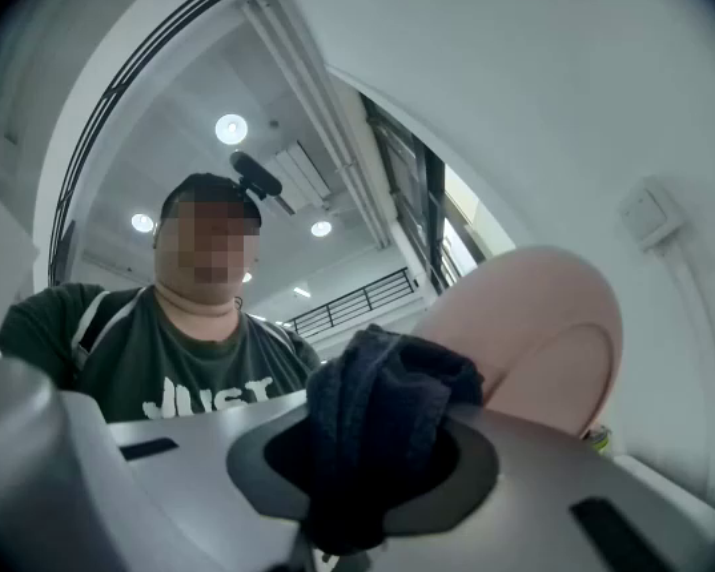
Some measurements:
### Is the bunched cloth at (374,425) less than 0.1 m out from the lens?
yes

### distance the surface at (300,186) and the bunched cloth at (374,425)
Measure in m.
about 4.790 m

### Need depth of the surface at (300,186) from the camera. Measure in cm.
about 410.3 cm

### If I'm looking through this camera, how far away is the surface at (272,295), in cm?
about 566.2 cm

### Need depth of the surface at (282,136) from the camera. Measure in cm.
about 320.0 cm

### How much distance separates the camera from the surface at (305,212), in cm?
about 463.3 cm

